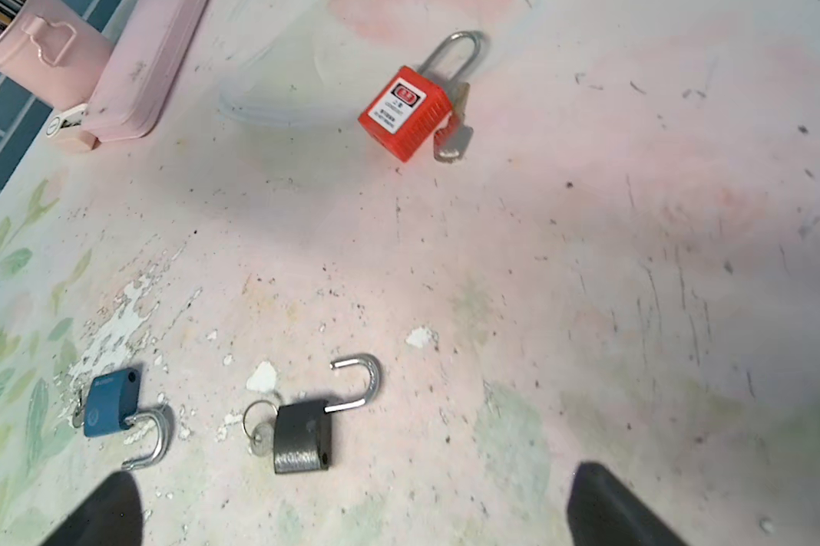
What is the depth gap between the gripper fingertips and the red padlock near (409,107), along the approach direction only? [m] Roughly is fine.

Something like 0.24 metres.

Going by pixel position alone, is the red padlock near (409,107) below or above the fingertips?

The red padlock near (409,107) appears above the fingertips in the image.

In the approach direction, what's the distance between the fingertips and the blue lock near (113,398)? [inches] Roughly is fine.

Looks like 8 inches.

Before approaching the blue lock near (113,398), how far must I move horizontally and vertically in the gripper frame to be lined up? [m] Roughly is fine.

It's 0.15 metres to the left and 0.18 metres down in the gripper's frame.

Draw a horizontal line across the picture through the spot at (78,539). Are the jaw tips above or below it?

In the picture, the jaw tips are above the spot at (78,539).

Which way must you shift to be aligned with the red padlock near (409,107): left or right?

It's right for the red padlock near (409,107).

